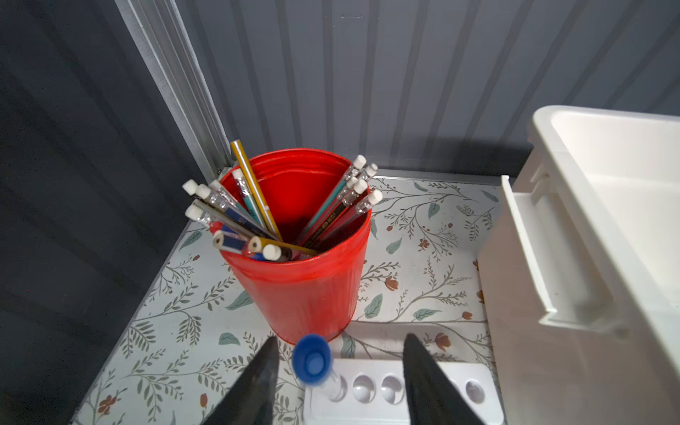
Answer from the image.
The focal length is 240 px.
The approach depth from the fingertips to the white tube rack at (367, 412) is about 0.03 m.
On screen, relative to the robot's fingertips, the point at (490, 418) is lower.
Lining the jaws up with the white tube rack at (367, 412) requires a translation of 0.02 m to the right and 0.11 m down.
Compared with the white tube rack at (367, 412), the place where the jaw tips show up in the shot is higher.
